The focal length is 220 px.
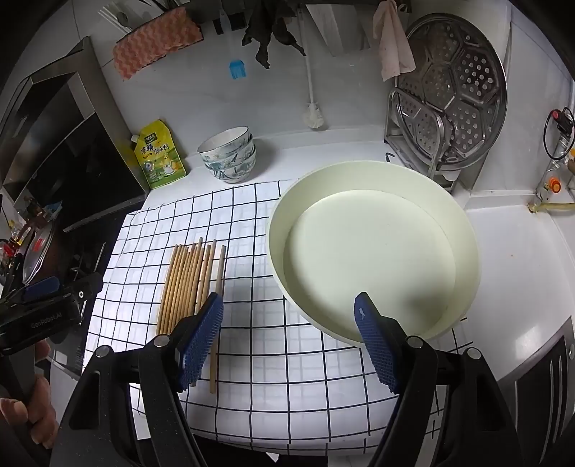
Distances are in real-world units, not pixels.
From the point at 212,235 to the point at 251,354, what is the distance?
0.23 m

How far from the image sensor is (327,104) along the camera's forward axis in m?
0.44

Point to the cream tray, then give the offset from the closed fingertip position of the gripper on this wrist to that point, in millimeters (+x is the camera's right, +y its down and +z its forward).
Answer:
[374,252], offset (122, -27, 171)

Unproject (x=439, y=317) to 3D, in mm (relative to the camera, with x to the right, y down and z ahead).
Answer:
(197, 94, 228)

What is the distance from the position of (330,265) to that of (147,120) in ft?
1.85

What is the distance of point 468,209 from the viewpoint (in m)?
0.34

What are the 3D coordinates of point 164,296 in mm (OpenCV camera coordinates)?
(-214, 88, 330)

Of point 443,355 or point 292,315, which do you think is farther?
point 292,315

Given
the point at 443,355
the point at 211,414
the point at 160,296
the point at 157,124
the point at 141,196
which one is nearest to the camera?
the point at 443,355

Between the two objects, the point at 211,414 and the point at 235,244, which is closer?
the point at 211,414

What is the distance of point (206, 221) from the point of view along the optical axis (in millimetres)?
416

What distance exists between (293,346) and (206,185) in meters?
0.41

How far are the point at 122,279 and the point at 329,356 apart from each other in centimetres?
42.3

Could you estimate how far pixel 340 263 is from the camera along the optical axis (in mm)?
299

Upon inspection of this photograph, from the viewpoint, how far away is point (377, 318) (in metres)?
0.09

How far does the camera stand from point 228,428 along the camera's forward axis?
203 millimetres

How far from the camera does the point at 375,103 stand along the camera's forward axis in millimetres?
433

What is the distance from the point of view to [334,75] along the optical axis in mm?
378
